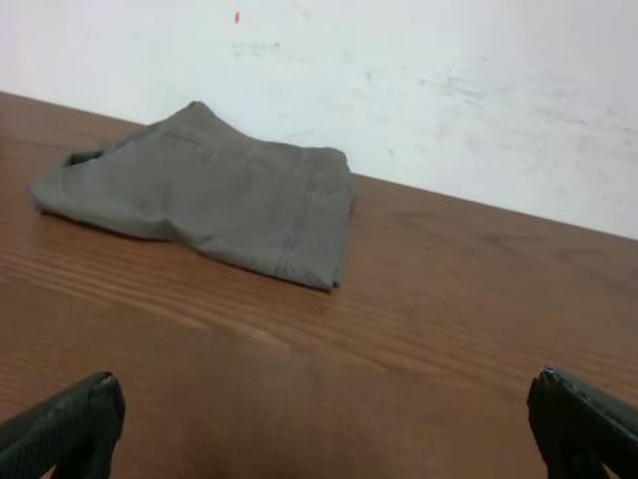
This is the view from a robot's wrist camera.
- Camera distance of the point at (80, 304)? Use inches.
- Somewhere near 12.5 inches.
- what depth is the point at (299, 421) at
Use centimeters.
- Depth: 27.1 centimeters.
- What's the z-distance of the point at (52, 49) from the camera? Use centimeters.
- The point at (52, 49) sits about 56.5 centimeters away.
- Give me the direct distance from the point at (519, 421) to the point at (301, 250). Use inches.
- About 8.5 inches, straight-line.
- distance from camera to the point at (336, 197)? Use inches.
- About 18.1 inches from the camera.
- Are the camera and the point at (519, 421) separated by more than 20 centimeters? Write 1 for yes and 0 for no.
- 1
